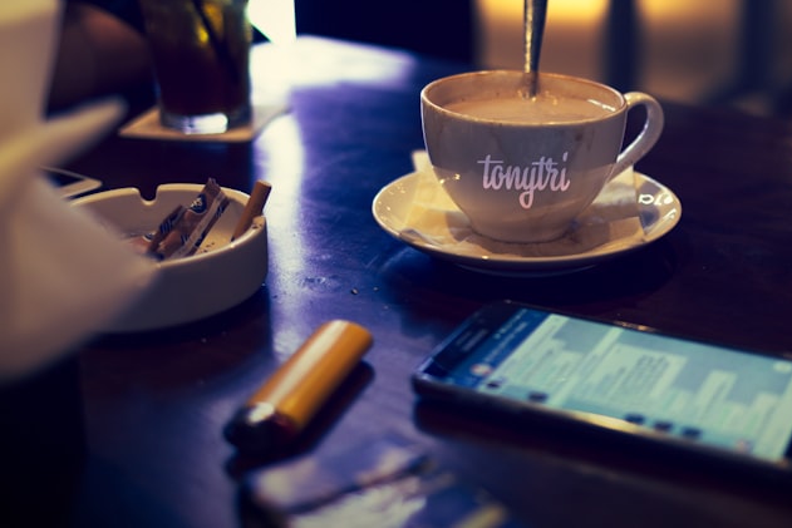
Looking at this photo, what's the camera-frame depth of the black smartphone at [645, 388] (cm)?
I'd say 63.5 cm.

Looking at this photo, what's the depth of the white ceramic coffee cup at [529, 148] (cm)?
I'd say 72.2 cm.

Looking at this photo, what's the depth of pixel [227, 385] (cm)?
I'd say 64.7 cm.

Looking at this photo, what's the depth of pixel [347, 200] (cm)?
I'd say 82.7 cm.

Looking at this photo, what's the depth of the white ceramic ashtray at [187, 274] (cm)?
I'd say 67.0 cm.

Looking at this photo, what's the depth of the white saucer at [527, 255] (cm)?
I'd say 73.7 cm.

